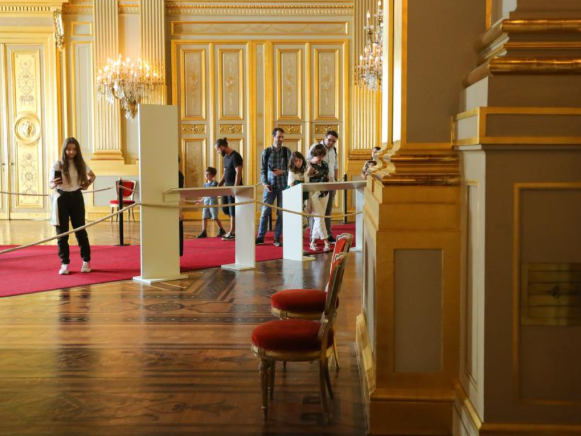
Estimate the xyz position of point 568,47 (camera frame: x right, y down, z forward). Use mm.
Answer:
(930, -570, 2445)

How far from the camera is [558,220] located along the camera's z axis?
2484 millimetres

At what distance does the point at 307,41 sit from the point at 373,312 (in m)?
10.9

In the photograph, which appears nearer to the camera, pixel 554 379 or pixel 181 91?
pixel 554 379

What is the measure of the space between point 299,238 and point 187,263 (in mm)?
1314

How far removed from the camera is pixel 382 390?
3.08 m

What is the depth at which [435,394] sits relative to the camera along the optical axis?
3.05 metres

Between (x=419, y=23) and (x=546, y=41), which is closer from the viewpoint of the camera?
(x=546, y=41)

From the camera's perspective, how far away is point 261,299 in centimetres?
633

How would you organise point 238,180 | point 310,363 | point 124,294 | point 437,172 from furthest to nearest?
point 238,180, point 124,294, point 310,363, point 437,172

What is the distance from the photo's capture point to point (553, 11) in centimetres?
245

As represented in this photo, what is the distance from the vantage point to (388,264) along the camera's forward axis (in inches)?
120

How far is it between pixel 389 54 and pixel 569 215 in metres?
1.30

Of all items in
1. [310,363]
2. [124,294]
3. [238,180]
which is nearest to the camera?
[310,363]

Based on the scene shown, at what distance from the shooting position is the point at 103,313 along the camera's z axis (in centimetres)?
582

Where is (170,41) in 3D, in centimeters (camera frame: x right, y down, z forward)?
(-221, -327, 1378)

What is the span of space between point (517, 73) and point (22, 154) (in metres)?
13.1

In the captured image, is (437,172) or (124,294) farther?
(124,294)

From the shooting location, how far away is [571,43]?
2438 millimetres

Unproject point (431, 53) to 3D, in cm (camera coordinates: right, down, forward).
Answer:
(59, -68, 306)

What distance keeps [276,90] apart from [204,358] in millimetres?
9899

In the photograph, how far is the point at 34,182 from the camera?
14.2m

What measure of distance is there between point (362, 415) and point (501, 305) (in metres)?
1.16
